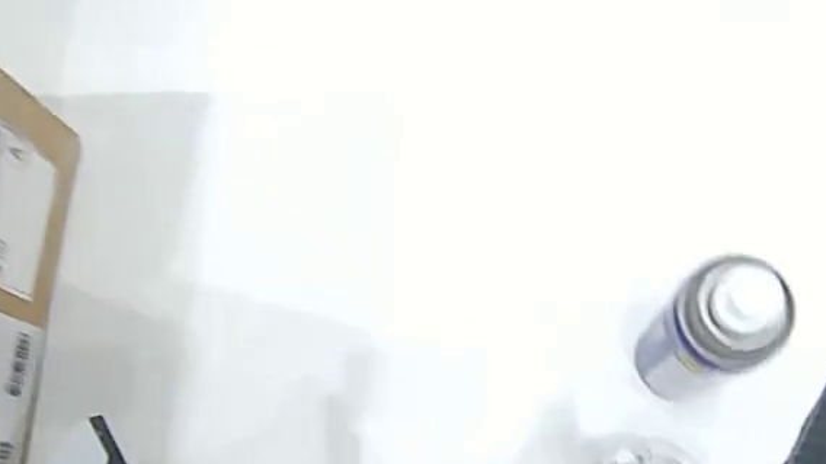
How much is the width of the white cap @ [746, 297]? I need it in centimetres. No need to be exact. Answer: 3 centimetres.
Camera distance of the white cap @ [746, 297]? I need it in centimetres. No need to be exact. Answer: 25 centimetres.
